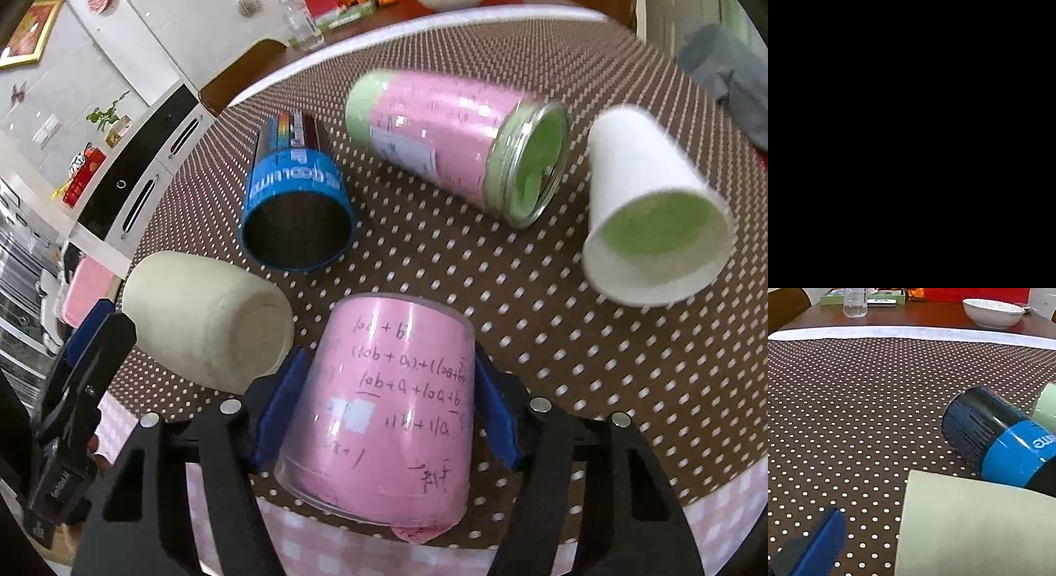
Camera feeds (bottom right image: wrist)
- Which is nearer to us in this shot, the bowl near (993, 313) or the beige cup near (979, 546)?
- The beige cup.
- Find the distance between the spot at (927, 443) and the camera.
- ~29.8 centimeters.
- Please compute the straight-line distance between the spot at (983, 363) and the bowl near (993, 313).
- ~26.6 centimeters.
